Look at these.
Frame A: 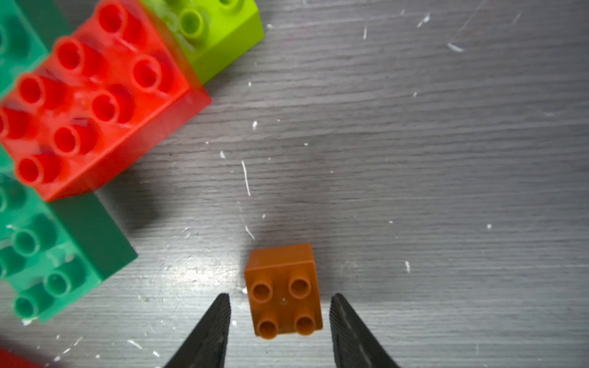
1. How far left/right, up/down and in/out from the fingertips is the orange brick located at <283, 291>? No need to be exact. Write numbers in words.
one millimetre to the left, then twelve millimetres up, then four millimetres back
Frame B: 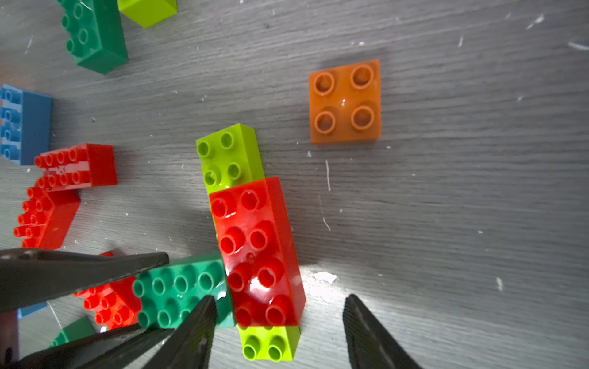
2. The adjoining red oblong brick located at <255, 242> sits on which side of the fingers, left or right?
left
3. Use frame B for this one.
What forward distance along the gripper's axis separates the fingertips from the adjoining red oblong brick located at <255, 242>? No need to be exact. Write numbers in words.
fourteen millimetres
